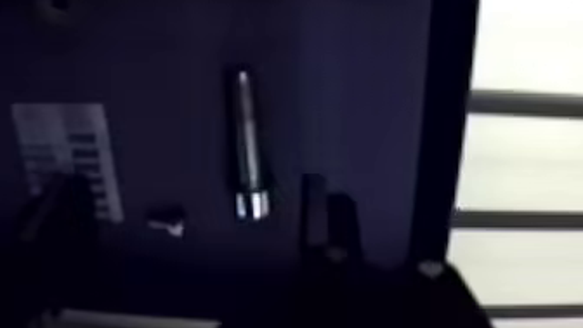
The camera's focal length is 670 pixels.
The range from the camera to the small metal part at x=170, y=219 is nine inches.
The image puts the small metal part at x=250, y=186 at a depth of nine inches.
